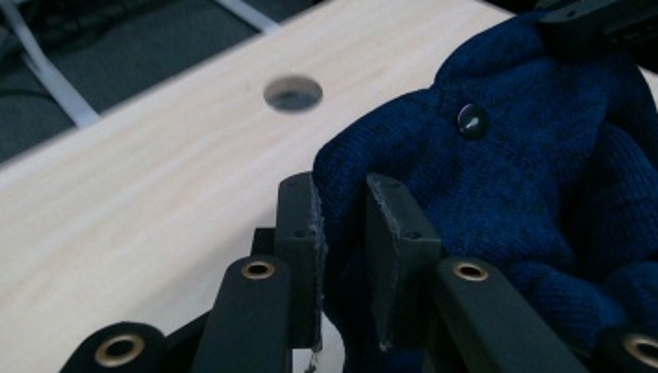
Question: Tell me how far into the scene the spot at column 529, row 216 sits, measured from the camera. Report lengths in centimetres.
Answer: around 11.3 centimetres

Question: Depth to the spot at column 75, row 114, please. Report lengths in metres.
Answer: around 1.221 metres

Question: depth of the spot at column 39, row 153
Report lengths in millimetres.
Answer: around 282 millimetres

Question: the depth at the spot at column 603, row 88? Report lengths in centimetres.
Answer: around 15.9 centimetres

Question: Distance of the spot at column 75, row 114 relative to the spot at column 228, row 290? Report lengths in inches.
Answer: around 56.1 inches

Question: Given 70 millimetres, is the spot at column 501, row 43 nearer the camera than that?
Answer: nope

